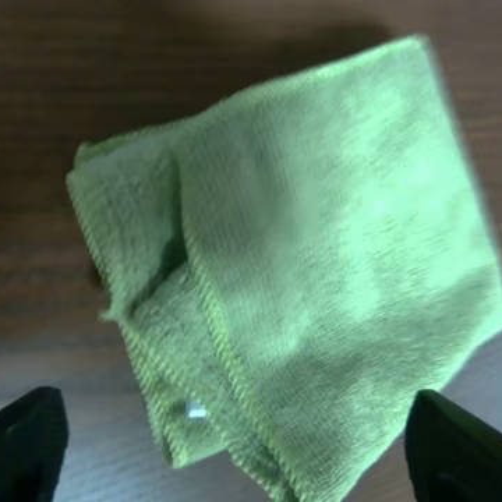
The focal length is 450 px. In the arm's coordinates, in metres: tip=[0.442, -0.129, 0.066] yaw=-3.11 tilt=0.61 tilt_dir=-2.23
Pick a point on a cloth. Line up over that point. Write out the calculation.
Cloth: at (292, 241)
Spot straight below the gripper: (167, 364)
Offset right in the image ≈ 0.038 m
Offset up in the image ≈ 0.037 m
Image right, in the arm's axes = (cos(yaw), sin(yaw)) = (cos(-3.11), sin(-3.11)) = (-1.000, -0.032)
Image up, in the arm's axes = (-sin(yaw), cos(yaw)) = (0.032, -1.000)
Move = offset right · image right + offset up · image up = 0.038 · (-1.000, -0.032) + 0.037 · (0.032, -1.000) = (-0.037, -0.038) m
New position = tip + move = (0.442, -0.129) + (-0.037, -0.038) = (0.405, -0.167) m
Length of the move = √((-0.037)² + (-0.038)²) = 0.053 m
Lined up before moving (within 0.02 m)? 0.053 ≥ 0.02, so no
